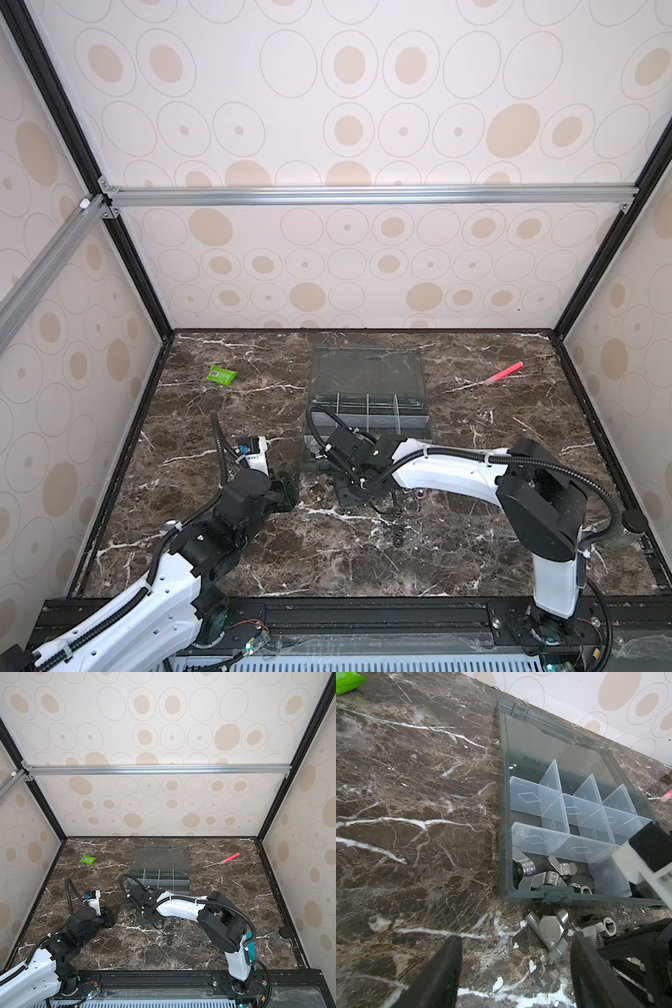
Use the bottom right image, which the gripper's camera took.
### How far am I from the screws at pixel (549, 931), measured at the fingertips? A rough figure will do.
The gap from the gripper tips to the screws at pixel (549, 931) is around 107 mm.

